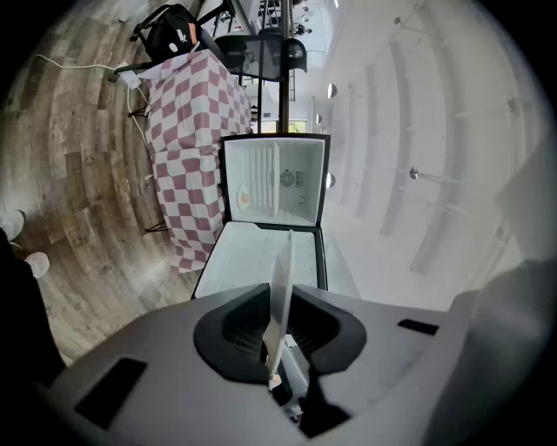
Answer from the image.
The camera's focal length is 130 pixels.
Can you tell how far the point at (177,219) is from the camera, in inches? Maybe 22.1 inches.
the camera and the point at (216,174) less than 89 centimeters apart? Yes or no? yes
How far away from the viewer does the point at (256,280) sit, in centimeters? The depth is 41.6 centimeters.
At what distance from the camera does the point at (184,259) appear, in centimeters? 65.5 centimeters or so.
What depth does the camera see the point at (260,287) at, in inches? The camera is 3.8 inches from the point at (260,287).
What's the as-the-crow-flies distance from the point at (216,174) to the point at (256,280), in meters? About 0.470 meters, straight-line.
